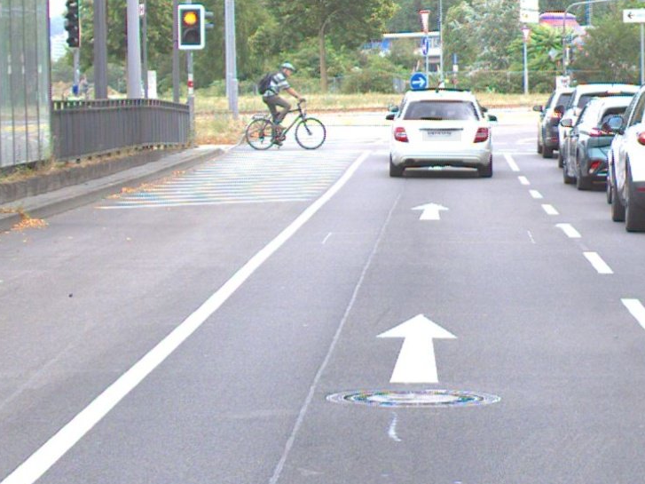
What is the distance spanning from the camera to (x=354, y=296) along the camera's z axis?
73.3 ft

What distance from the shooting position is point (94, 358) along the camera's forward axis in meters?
17.4

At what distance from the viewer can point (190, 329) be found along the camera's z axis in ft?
64.0

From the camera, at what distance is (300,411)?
1448cm

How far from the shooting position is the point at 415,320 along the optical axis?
20.3 m

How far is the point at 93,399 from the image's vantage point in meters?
15.0

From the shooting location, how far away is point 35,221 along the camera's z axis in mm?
33011

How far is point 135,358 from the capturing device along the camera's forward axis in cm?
1734

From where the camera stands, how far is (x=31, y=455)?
42.0ft

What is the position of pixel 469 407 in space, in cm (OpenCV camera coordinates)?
(71, 79, 1463)

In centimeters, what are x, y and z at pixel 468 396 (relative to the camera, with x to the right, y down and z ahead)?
(73, 76, 1513)

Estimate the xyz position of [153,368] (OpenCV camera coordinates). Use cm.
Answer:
(-93, 69, 1675)
